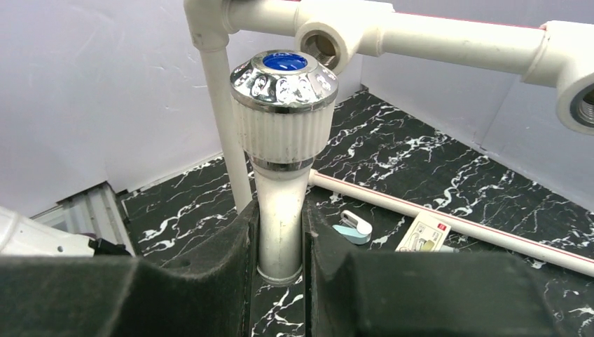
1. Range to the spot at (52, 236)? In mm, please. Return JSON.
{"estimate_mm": 314}
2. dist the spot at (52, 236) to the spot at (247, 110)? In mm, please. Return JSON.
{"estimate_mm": 337}
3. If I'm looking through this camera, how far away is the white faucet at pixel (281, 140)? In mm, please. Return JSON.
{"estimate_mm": 98}
